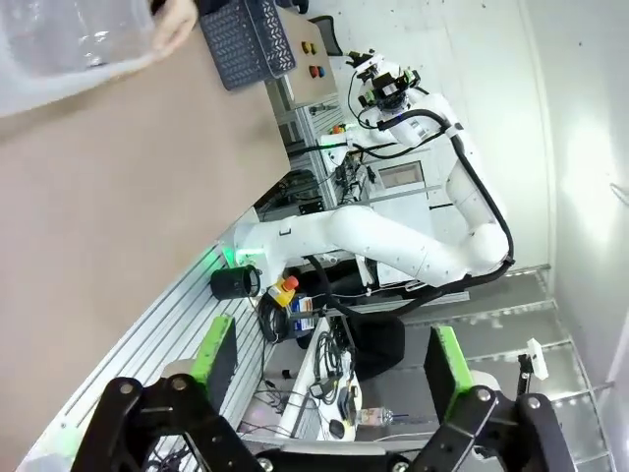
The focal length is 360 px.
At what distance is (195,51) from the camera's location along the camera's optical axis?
2.227 ft

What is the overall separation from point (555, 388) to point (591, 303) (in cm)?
94.8

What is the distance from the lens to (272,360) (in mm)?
1092

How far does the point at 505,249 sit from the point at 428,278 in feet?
0.708

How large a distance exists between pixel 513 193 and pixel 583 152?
1.096 meters

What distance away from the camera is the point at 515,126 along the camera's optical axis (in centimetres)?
333.6

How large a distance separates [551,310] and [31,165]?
184.06 inches

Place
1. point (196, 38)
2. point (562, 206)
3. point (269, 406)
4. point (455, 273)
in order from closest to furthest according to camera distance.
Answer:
point (196, 38)
point (455, 273)
point (269, 406)
point (562, 206)

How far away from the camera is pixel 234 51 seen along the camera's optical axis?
2.353 feet

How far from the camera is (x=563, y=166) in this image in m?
3.150

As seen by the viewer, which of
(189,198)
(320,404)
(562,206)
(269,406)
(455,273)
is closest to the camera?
(189,198)

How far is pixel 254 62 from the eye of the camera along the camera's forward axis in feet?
2.366

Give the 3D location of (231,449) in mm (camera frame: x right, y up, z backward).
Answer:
(-20, -50, -74)

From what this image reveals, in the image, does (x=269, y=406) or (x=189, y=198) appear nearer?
(x=189, y=198)

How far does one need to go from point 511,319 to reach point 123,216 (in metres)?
4.237

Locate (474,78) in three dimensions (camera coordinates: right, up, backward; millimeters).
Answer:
(1667, 1703, -3199)

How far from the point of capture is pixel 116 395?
8.3cm

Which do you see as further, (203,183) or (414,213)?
(414,213)

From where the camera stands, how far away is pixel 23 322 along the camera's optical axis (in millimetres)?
293

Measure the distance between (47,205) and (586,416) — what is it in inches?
157.72

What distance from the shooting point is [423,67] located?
3257mm

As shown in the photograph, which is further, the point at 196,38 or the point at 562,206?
the point at 562,206

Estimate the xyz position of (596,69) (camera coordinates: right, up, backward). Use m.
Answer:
(2.396, 1.463, -2.078)
